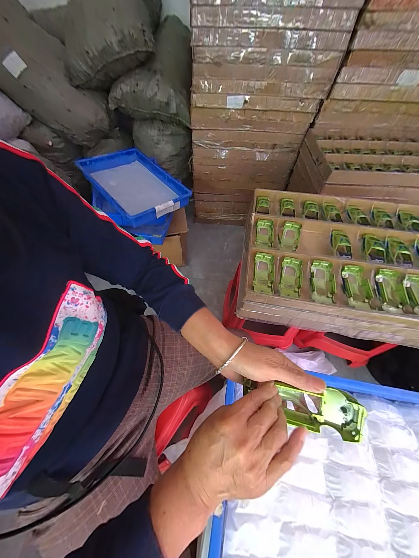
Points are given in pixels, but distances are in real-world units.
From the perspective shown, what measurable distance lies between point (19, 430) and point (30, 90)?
1.773 m

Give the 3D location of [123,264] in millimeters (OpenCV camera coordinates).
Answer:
(-134, -23, 282)

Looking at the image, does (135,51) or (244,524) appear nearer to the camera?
(244,524)

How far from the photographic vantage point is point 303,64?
825 mm

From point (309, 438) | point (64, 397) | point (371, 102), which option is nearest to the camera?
point (64, 397)

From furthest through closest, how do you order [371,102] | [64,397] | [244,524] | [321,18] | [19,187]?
[371,102] → [321,18] → [244,524] → [64,397] → [19,187]

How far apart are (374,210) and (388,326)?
0.439 m

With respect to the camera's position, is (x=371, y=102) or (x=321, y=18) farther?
(x=371, y=102)

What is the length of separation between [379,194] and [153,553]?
1.173 metres

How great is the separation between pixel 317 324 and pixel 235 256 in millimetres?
860

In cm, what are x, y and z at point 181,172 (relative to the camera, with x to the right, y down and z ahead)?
(-21.8, -82.5, 140.1)

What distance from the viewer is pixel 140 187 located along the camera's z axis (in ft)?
3.488

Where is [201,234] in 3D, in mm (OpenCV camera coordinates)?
(-65, -362, 1480)

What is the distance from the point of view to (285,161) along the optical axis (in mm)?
1118

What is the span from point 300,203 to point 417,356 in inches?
38.32

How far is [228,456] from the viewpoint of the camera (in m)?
0.179

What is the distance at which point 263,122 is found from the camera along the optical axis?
97.9cm

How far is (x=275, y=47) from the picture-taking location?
783 millimetres

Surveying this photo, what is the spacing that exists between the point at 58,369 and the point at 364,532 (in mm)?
507

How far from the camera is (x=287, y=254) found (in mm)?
516

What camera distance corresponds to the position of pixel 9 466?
16.0 centimetres

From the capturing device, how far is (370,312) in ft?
1.385

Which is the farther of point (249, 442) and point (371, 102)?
point (371, 102)
